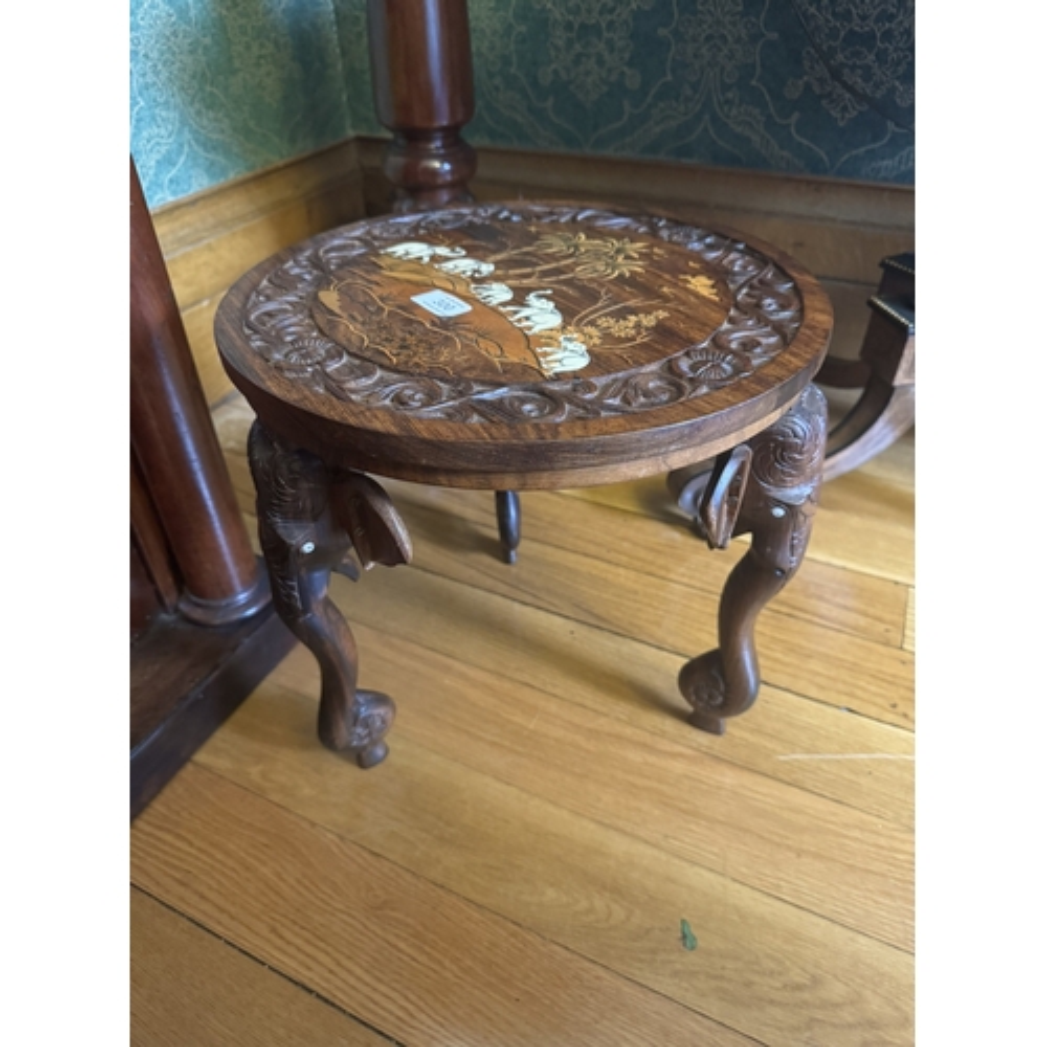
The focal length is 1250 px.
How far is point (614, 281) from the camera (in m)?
0.88
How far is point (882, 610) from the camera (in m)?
1.08
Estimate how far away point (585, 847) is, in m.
0.90
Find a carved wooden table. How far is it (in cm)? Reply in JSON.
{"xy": [522, 401], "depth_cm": 74.4}
